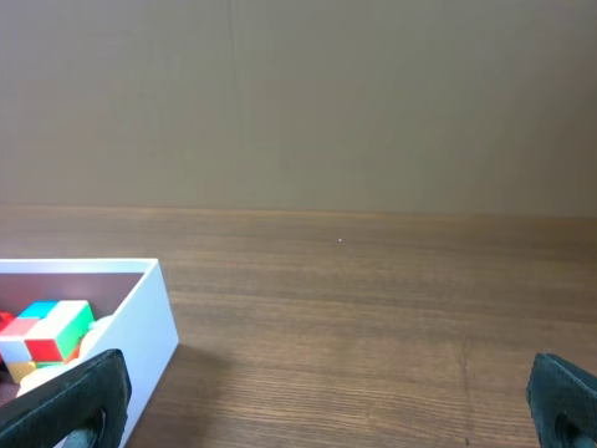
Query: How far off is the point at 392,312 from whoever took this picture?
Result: about 404 mm
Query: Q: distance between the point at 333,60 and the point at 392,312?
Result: about 347 mm
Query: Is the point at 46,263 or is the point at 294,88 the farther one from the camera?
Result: the point at 294,88
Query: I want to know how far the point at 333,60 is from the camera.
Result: about 545 mm
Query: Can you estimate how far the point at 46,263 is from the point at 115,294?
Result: about 61 mm
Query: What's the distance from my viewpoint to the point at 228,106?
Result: about 603 mm
